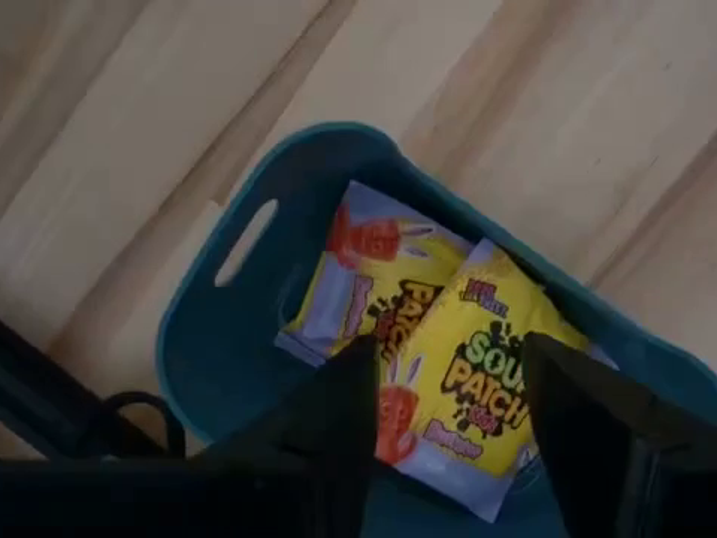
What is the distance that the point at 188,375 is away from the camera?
0.497ft

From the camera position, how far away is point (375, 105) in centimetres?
18.4

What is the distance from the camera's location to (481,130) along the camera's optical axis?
0.179 m

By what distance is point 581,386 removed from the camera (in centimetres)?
7.4

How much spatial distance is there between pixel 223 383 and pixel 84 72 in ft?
0.454

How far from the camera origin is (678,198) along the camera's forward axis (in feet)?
0.556

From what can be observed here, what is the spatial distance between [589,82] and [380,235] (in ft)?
0.316

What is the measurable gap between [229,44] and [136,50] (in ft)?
0.124

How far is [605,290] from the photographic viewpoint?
177mm

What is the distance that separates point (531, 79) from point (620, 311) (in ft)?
0.308

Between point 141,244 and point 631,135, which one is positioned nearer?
point 631,135

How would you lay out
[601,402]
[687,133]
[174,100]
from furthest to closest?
[174,100] → [687,133] → [601,402]

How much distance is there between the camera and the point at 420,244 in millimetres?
156

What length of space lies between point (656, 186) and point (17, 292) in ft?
0.864

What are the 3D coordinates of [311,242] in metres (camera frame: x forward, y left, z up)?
(0.187, 0.017, 0.010)

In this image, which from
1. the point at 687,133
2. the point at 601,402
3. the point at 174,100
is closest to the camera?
the point at 601,402

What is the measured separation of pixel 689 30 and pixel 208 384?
8.11 inches

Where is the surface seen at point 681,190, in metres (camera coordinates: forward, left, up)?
(0.169, -0.120, 0.029)

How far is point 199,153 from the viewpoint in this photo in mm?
198

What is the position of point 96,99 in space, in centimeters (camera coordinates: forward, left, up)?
(20.3, 10.4, 6.8)

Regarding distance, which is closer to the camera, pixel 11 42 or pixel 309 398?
pixel 309 398

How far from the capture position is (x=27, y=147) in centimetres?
21.0
